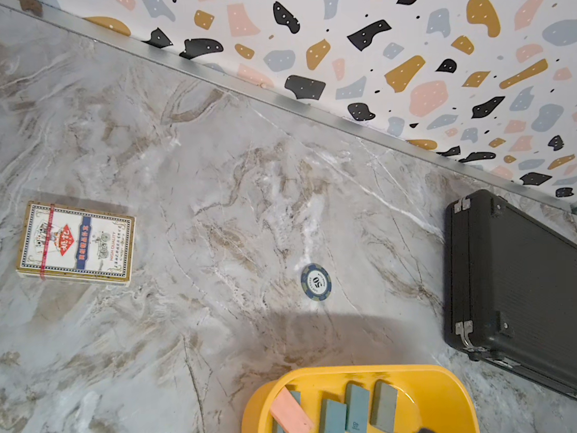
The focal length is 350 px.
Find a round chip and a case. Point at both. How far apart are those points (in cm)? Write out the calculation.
Round chip: at (316, 281), depth ~ 39.9 cm
Case: at (533, 313), depth ~ 43.5 cm
Gap across the image ~ 28.3 cm
Depth gap = 43.5 - 39.9 = 3.6 cm
Distance = sqrt(gap across the image**2 + depth gap**2) = sqrt(28.3**2 + 3.6**2) = 28.5 cm
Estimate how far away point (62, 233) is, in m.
0.295
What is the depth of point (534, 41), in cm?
40.7
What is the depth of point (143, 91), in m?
0.385
